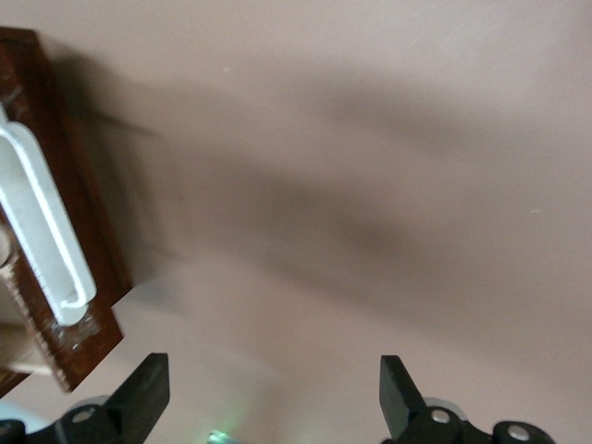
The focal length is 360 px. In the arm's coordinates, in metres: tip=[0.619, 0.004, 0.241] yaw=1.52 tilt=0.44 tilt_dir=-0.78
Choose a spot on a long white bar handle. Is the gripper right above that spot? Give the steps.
Long white bar handle: at (46, 222)
Where the gripper would land: (355, 170)
Error right in the picture ≈ -0.258 m
Error up in the picture ≈ -0.023 m
Picture right, in the arm's axes = (cos(yaw), sin(yaw)) = (cos(1.52), sin(1.52)) = (0.051, 0.999)
Picture up, in the arm's axes = (-sin(yaw), cos(yaw)) = (-0.999, 0.051)
Move = error right × picture right + error up × picture up = -0.258 × (0.051, 0.999) + (-0.023) × (-0.999, 0.051) = (0.010, -0.259) m
Target = tip + move = (0.619, 0.004) + (0.010, -0.259) = (0.629, -0.255) m
Length of the move = √(0.010² + (-0.259)²) = 0.259 m
Lined up (within 0.02 m)? 0.259 ≥ 0.02, so no
